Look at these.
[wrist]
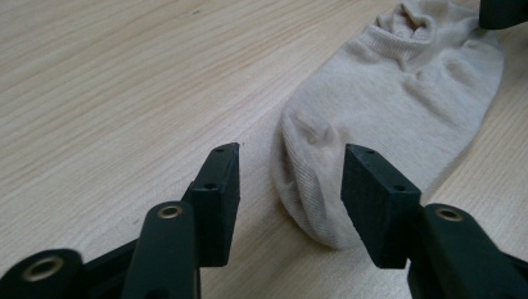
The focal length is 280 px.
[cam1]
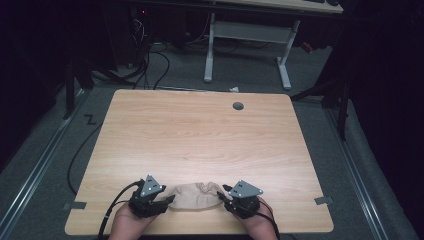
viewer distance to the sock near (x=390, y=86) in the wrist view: 16.3 centimeters
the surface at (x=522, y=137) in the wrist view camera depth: 16.1 centimeters
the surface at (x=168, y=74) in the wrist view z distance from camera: 16.7 centimeters
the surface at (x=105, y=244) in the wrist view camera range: 11.9 centimeters
